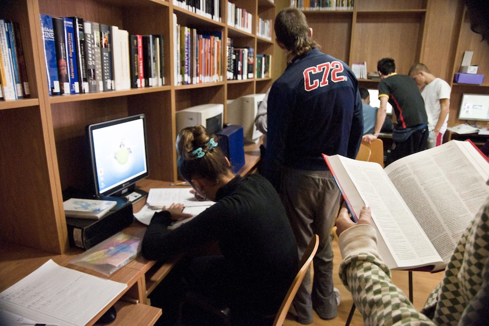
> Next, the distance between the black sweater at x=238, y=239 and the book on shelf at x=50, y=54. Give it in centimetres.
100 centimeters
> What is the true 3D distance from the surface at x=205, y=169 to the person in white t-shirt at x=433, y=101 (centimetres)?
311 centimeters
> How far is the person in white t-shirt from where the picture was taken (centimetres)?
416 centimeters
